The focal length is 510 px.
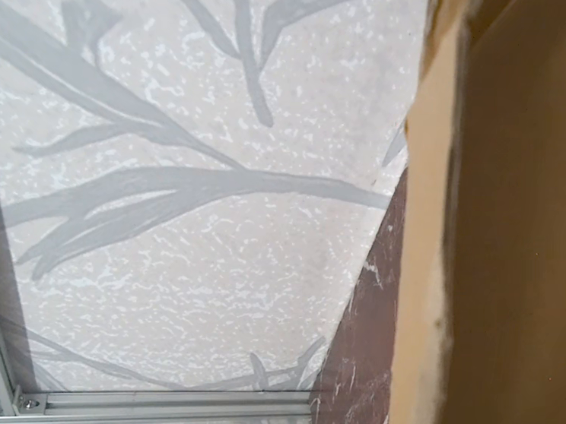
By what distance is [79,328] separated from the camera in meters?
0.678

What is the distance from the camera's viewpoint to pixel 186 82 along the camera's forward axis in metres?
0.486

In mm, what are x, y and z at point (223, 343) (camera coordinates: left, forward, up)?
(75, 717, -169)

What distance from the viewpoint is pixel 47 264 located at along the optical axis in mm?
611

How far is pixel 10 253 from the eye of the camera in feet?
1.958

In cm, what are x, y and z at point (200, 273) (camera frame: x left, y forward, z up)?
(8.9, 63.2, -7.0)

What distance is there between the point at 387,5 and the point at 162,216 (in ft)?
0.964

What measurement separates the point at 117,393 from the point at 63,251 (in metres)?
0.260

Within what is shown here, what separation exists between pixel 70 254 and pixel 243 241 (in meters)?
0.172

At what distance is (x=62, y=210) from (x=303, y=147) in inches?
9.35

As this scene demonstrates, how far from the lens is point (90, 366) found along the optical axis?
0.726 meters

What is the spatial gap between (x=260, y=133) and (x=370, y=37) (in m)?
0.131

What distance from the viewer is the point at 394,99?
1.609 feet

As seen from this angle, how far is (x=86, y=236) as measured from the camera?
1.931 feet

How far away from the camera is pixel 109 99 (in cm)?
49.5

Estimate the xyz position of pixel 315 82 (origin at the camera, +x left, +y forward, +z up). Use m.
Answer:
(-0.034, 0.483, 0.104)

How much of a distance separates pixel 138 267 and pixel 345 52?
320 millimetres

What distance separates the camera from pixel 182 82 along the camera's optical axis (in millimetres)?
486
